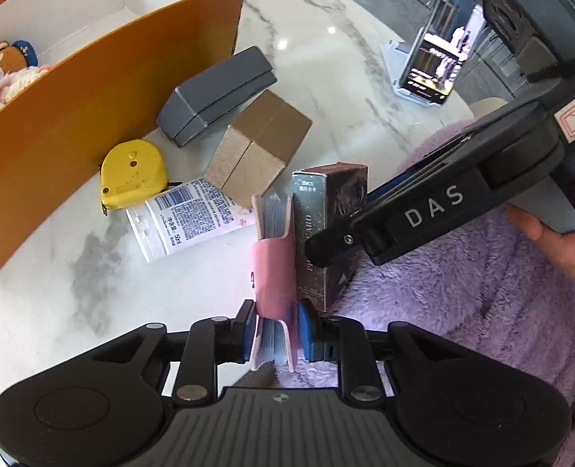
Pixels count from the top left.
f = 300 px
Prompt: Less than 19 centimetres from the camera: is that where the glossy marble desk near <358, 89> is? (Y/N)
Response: N

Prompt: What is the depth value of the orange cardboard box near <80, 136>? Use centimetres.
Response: 14.8 centimetres

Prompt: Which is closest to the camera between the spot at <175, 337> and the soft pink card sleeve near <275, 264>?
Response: the spot at <175, 337>

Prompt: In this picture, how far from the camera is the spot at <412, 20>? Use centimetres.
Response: 122.7 centimetres

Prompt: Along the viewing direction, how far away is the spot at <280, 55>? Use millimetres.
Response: 293 millimetres

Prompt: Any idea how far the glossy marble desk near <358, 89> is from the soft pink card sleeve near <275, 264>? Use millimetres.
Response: 263 millimetres

